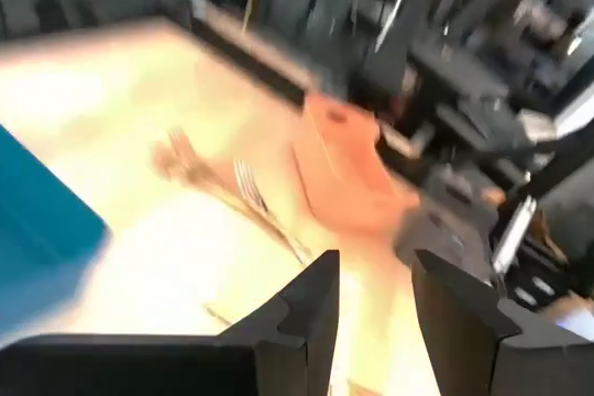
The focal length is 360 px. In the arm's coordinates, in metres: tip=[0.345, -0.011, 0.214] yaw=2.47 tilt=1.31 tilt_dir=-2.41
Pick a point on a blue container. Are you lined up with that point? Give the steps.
Blue container: at (46, 231)
Spot straight below the gripper: below the image
Offset right in the image ≈ -0.146 m
Offset up in the image ≈ 0.124 m
Image right, in the arm's axes = (cos(yaw), sin(yaw)) = (cos(2.47), sin(2.47)) = (-0.783, 0.622)
Image up, in the arm's axes = (-sin(yaw), cos(yaw)) = (-0.622, -0.783)
Move = offset right × image right + offset up × image up = -0.146 × (-0.783, 0.622) + 0.124 × (-0.622, -0.783) = (0.037, -0.188) m
Goal = tip + move = (0.345, -0.011) + (0.037, -0.188) = (0.382, -0.199) m
Length of the move = √(0.037² + (-0.188)²) = 0.192 m
Lined up (within 0.02 m)? 0.192 ≥ 0.02, so no
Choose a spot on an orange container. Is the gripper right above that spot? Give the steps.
Orange container: at (356, 199)
Spot straight below the gripper: below the image
Offset right in the image ≈ 0.106 m
Offset up in the image ≈ 0.275 m
Image right, in the arm's axes = (cos(yaw), sin(yaw)) = (cos(2.47), sin(2.47)) = (-0.783, 0.622)
Image up, in the arm's axes = (-sin(yaw), cos(yaw)) = (-0.622, -0.783)
Move = offset right × image right + offset up × image up = 0.106 × (-0.783, 0.622) + 0.275 × (-0.622, -0.783) = (-0.254, -0.149) m
Goal = tip + move = (0.345, -0.011) + (-0.254, -0.149) = (0.091, -0.160) m
Length of the move = √((-0.254)² + (-0.149)²) = 0.294 m
Lined up (within 0.02 m)? 0.294 ≥ 0.02, so no
